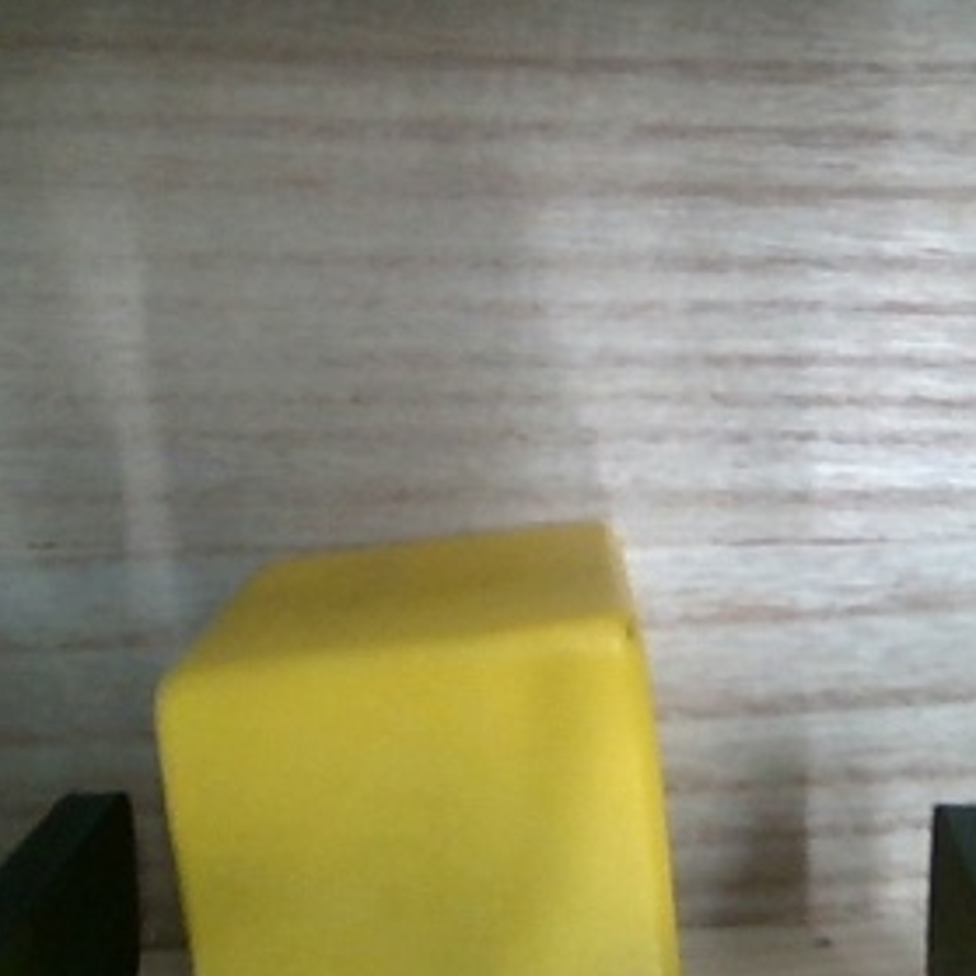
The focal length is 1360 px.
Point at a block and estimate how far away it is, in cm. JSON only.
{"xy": [411, 725], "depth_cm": 13.6}
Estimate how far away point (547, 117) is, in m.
0.178
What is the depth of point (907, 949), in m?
0.185
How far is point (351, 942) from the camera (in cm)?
13.7
